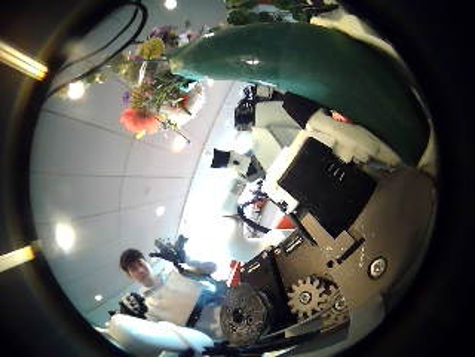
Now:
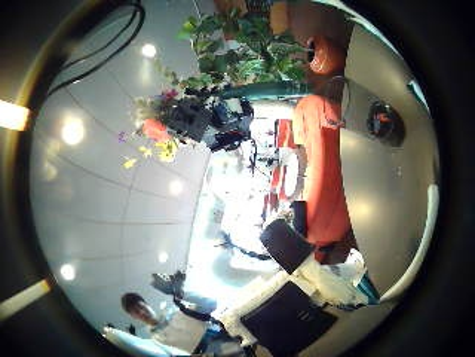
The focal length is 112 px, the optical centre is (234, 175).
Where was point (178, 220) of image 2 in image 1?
[178, 174]
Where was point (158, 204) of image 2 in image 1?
[159, 156]
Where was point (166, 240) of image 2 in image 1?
[165, 193]
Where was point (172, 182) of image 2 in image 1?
[176, 134]
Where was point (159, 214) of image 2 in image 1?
[160, 167]
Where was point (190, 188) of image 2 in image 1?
[193, 142]
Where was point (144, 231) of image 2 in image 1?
[144, 184]
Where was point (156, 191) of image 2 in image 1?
[158, 142]
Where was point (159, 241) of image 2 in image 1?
[158, 194]
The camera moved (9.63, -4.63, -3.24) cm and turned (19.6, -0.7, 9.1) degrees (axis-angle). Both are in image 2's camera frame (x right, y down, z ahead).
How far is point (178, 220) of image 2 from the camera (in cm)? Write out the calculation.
In image 1: (178, 174)
Lens distortion: too large to triangulate
Estimated depth ≈ 233.5 cm
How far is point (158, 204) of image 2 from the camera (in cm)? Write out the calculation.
In image 1: (159, 156)
Lens distortion: too large to triangulate
Estimated depth ≈ 176.2 cm
